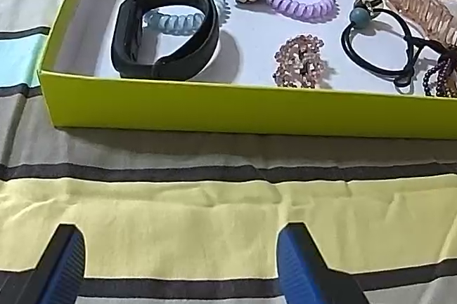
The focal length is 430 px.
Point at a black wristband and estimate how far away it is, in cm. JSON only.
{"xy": [190, 58], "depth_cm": 20.2}
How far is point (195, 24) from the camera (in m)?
0.241
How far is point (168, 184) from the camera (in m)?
0.180
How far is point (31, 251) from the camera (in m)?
0.158
